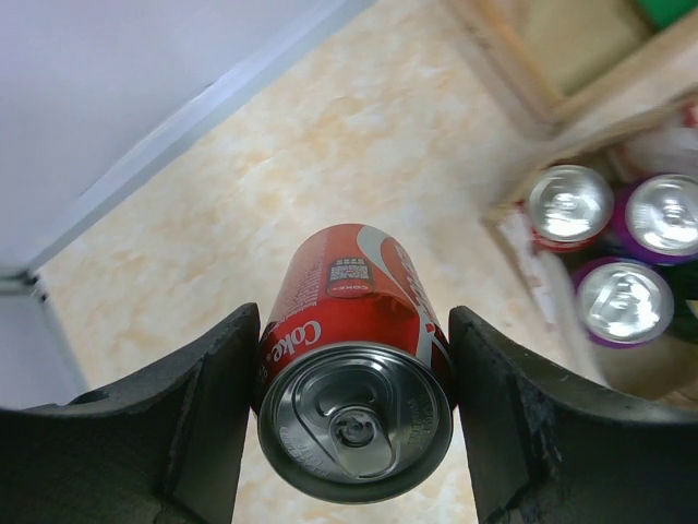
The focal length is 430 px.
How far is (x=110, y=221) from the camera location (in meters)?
0.544

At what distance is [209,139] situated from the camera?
508mm

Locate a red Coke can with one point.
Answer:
(347, 328)

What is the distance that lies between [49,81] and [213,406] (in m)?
0.437

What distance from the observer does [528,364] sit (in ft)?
0.306

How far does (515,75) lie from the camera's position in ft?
1.274

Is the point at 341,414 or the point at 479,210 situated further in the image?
the point at 479,210

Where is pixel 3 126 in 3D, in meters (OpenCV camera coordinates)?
(-0.339, -0.132, 0.408)

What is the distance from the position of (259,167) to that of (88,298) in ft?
0.945

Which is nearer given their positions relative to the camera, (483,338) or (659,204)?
(483,338)

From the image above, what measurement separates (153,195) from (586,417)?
55.7 cm

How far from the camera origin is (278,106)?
0.485m

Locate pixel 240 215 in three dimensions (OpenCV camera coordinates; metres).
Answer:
(-0.132, -0.054, 0.493)

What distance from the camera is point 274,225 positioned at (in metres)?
0.480

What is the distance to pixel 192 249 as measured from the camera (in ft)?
1.666

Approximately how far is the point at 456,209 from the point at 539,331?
14.2 centimetres

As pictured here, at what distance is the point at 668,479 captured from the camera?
0.157ft
